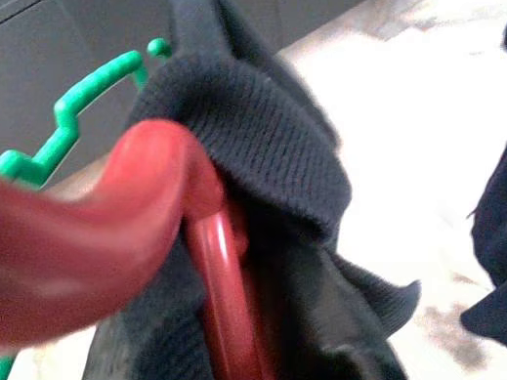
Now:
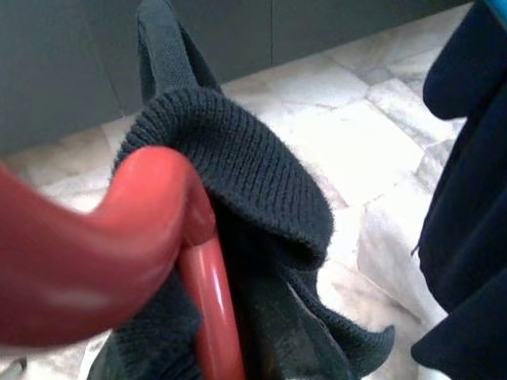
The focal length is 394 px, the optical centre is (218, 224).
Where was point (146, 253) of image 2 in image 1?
moved
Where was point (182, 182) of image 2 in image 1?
moved
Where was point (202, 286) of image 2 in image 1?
moved
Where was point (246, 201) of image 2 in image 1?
moved
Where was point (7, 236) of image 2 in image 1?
on the gripper
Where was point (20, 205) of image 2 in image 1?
on the gripper
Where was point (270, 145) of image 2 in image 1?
on the gripper
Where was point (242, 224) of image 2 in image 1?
on the gripper
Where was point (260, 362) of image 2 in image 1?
on the gripper
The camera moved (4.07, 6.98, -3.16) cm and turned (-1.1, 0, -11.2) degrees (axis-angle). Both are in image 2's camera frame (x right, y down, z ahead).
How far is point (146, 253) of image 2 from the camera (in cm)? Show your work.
Same point in image 1: it moved, so can't triangulate
Estimated depth: about 6.1 cm
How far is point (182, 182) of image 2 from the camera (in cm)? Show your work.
Same point in image 1: it moved, so can't triangulate
Estimated depth: about 6.4 cm
